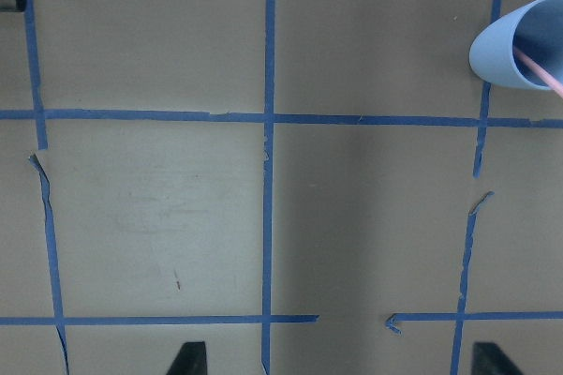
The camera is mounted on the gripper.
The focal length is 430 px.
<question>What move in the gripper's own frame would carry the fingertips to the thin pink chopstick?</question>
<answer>8.1 inches to the right; 5.0 inches up; 9.1 inches forward.</answer>
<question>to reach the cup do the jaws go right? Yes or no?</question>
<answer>Yes.</answer>
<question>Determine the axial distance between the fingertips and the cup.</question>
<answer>Around 11.0 inches.</answer>
